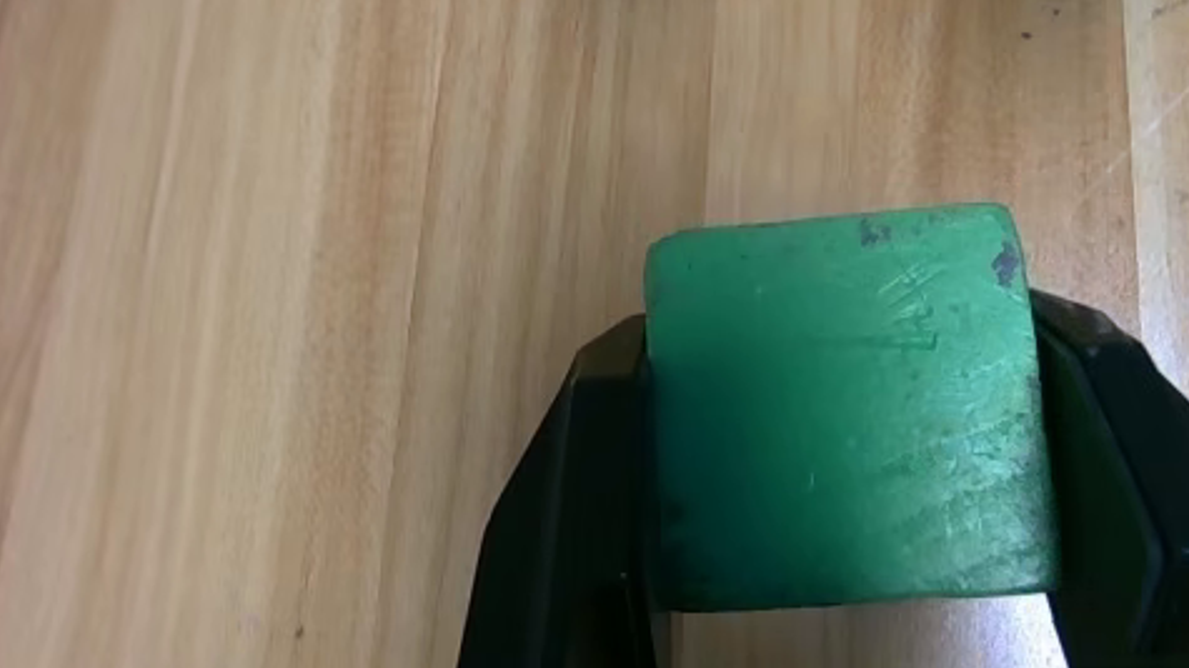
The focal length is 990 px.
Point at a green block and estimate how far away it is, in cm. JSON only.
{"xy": [847, 374], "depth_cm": 10.9}
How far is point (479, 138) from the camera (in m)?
0.21
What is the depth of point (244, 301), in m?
0.21
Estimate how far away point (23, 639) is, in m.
0.19
